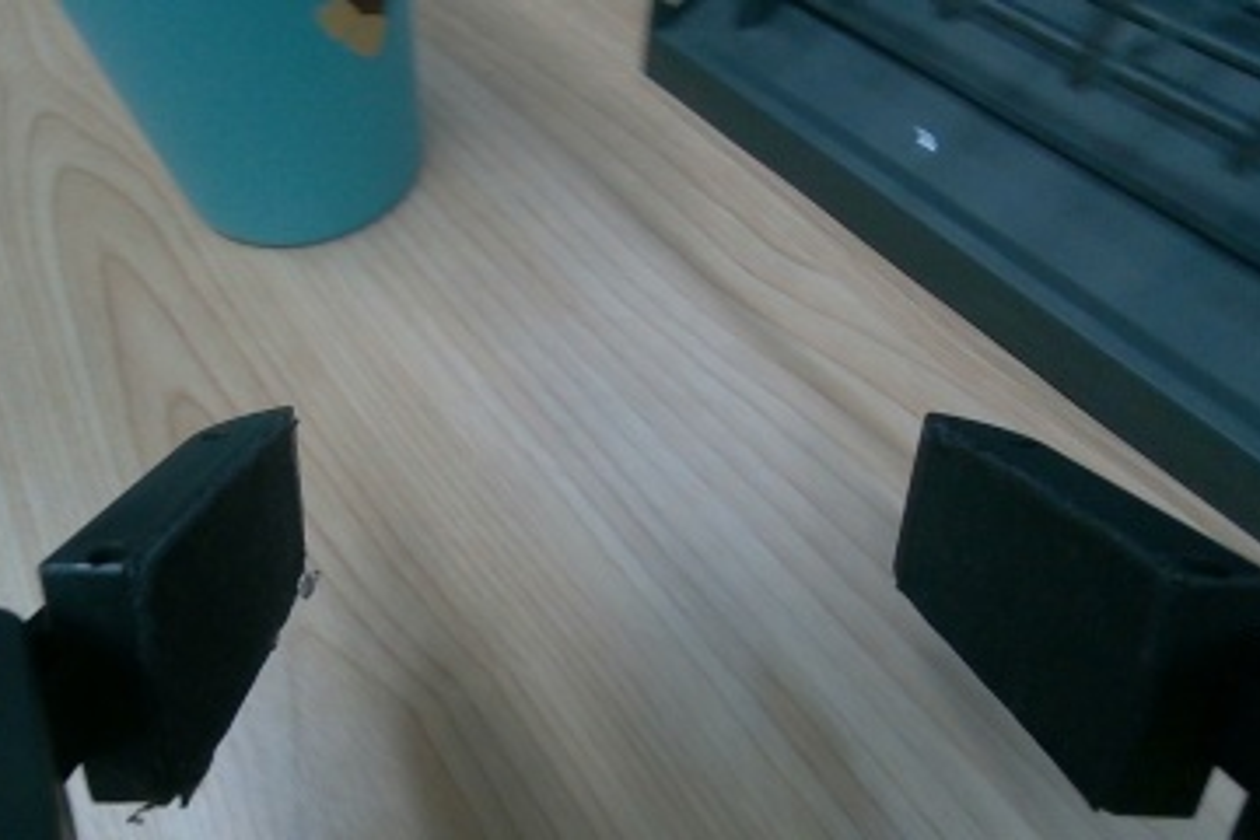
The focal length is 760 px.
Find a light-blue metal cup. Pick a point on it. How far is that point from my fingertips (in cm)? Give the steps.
Where the fingertips would meet: pixel (584, 463), depth: about 11.2 cm
Light-blue metal cup: pixel (264, 85), depth: about 14.3 cm
Forward = object depth - fingertip depth = 14.3 - 11.2 = 3.1 cm
Right of the fingertips: about -5.8 cm
Down from the fingertips: about -6.9 cm
Total distance = sqrt(forward^2 + right^2 + down^2) = sqrt(3.1^2 + (-5.8)^2 + (-6.9)^2) = 9.5 cm
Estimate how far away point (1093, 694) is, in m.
0.067
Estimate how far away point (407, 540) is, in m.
0.135
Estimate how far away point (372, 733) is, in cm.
11.7
